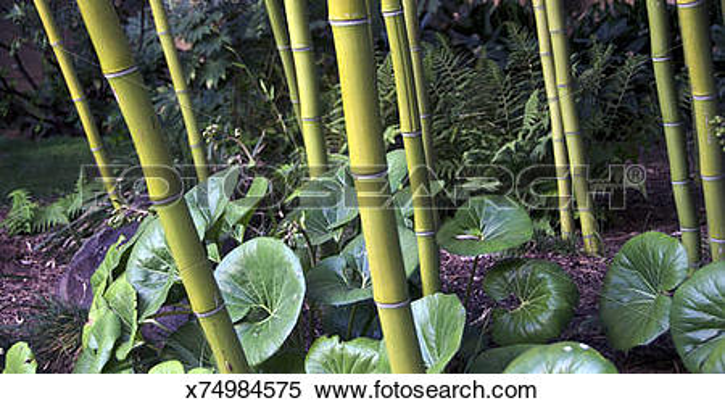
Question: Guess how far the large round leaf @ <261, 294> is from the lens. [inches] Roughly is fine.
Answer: 85

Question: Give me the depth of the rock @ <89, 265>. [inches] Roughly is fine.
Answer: 116

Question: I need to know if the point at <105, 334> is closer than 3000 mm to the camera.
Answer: yes

